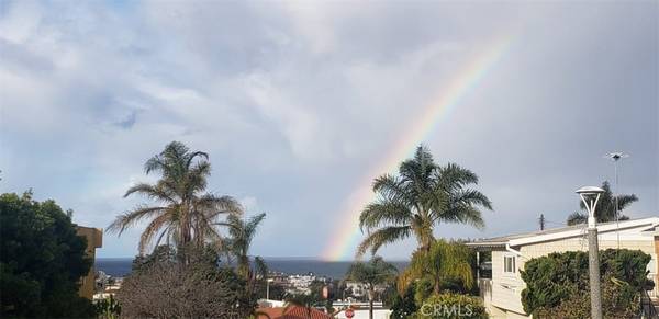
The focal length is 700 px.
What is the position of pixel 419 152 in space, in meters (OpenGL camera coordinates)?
(3.59, 0.26, -28.05)

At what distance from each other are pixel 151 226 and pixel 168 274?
6313 millimetres

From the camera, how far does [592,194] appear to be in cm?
1269

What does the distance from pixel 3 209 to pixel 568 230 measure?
19824 mm

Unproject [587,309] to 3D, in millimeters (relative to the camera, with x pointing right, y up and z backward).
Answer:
(7071, -4131, -19188)

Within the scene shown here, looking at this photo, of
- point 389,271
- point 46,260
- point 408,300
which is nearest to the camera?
point 46,260

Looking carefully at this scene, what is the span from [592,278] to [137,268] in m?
15.9

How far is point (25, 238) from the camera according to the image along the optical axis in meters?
17.9

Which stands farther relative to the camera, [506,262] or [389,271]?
[389,271]

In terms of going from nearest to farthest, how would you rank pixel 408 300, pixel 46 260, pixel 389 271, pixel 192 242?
pixel 46 260 < pixel 192 242 < pixel 408 300 < pixel 389 271

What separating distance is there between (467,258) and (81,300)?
546 inches

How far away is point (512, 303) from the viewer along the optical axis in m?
26.2

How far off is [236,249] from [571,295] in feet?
43.5

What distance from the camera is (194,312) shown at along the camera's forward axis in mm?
19734

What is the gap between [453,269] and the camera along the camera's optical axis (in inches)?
1000

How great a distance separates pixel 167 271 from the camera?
67.8 feet

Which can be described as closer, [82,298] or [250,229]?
[82,298]

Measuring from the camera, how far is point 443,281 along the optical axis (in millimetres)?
26594

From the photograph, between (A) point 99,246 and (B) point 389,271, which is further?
(B) point 389,271

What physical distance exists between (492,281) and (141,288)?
1504cm

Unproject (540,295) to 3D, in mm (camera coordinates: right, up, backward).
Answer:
(6244, -4022, -20641)

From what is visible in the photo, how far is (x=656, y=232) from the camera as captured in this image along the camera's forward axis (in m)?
21.5

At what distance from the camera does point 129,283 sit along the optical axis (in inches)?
848
